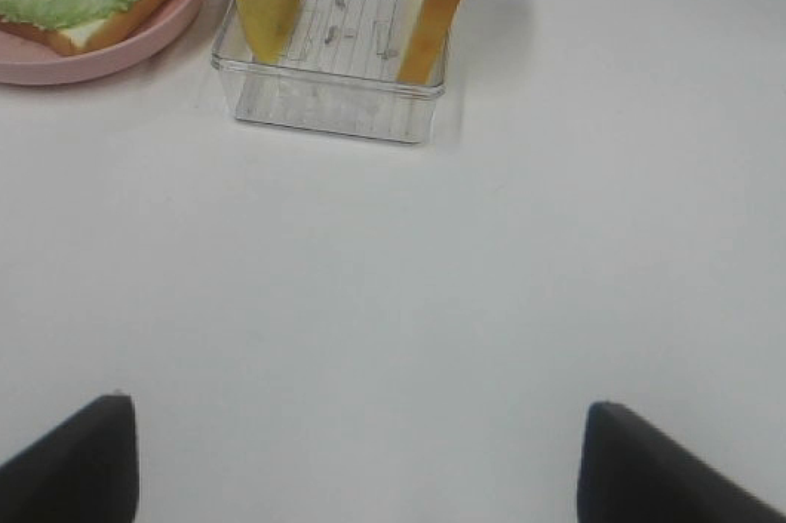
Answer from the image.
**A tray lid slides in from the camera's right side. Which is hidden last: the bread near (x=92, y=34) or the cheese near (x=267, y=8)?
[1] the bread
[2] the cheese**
[1] the bread

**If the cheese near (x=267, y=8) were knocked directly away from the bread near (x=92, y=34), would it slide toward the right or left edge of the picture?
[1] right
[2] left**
[1] right

